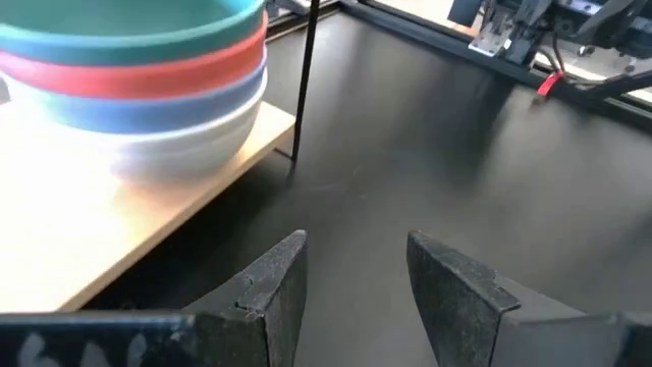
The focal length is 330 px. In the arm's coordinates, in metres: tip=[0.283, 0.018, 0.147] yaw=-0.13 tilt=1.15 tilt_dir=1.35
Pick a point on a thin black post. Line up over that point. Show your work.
Thin black post: at (304, 83)
Going straight down, the gripper lands: below the picture
Error right in the picture ≈ -0.024 m
Error up in the picture ≈ 0.212 m
Picture right, in the arm's axes = (cos(yaw), sin(yaw)) = (cos(-0.13), sin(-0.13)) = (0.992, -0.130)
Picture up, in the arm's axes = (-sin(yaw), cos(yaw)) = (0.130, 0.992)
Move = error right · picture right + error up · picture up = -0.024 · (0.992, -0.130) + 0.212 · (0.130, 0.992) = (0.004, 0.213) m
Goal = tip + move = (0.283, 0.018) + (0.004, 0.213) = (0.287, 0.231) m
Distance to move = √(0.004² + 0.213²) = 0.213 m
Lined up before moving (within 0.02 m)? 0.213 ≥ 0.02, so no
